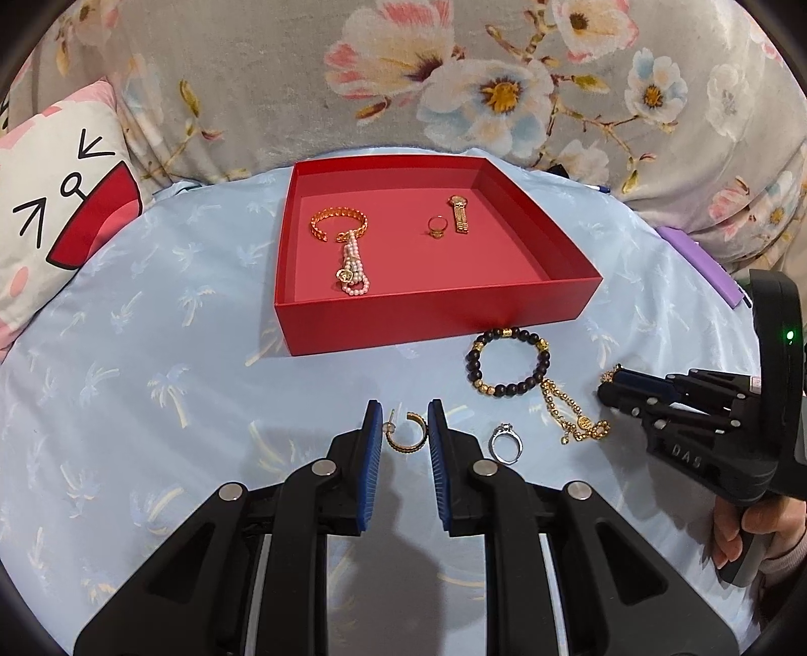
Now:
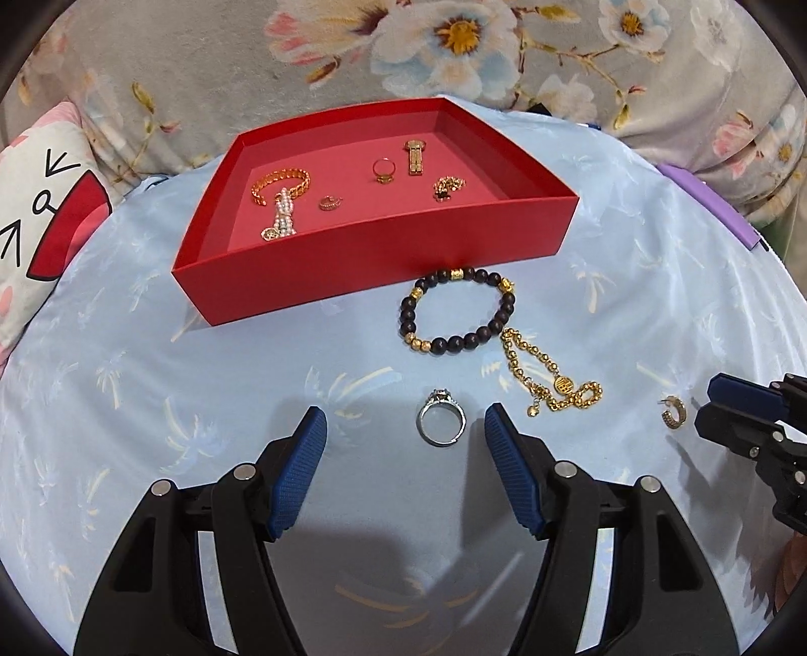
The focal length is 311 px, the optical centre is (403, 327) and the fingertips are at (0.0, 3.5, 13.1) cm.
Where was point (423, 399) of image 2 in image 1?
[492, 430]
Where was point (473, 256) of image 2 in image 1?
[517, 318]
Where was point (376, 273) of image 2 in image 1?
[443, 327]
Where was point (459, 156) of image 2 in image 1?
[495, 217]
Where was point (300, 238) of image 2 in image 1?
[385, 297]
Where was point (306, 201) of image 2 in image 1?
[366, 244]
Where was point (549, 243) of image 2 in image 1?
[573, 310]
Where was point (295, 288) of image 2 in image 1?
[375, 333]
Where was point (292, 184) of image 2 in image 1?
[351, 225]
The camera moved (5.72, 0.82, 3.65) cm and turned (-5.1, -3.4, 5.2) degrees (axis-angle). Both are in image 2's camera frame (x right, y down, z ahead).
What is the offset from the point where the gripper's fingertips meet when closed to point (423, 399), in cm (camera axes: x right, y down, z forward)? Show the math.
Same point in image 1: (492, 430)
Lens distortion: too large to triangulate
Depth by eye ≈ 13.5 cm
Right of the camera = (x - centre x) × depth / focal length = (423 - 403) × 13.5 / 311 = 0.9 cm
Down from the camera = (y - centre y) × depth / focal length = (399 - 327) × 13.5 / 311 = 3.1 cm
From the fingertips = (right, down, depth) - fingertips = (0.9, 3.1, 13.5) - (0.0, 3.5, 13.1) = (0.9, -0.4, 0.4) cm
Between the fingers? yes
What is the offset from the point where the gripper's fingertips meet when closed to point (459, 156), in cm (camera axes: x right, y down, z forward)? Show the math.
Same point in image 1: (495, 217)
Lens distortion: large, but it mostly cancels out here
Corrected for the turn = (495, 217) rotated by (5.1, 3.4, -5.2) degrees = (507, 173)
Shift in x = 507 - 459 = 48 px
Pixels from centre = 507 - 403 = 104 px
Depth = (focal length × move right - pixels from centre × move ahead) / shift = (311 × 5.72 - 104 × 3.65) / 48 = (1778.92 - 379.6) / 48 = 1399.32 / 48 = 29.2 cm
Right of the camera ≈ 5.9 cm
Down from the camera ≈ -18.3 cm
From the fingertips = (right, down, depth) - fingertips = (5.9, -18.3, 29.2) - (0.0, 3.5, 13.1) = (5.9, -21.8, 16.1) cm
Between the fingers? no
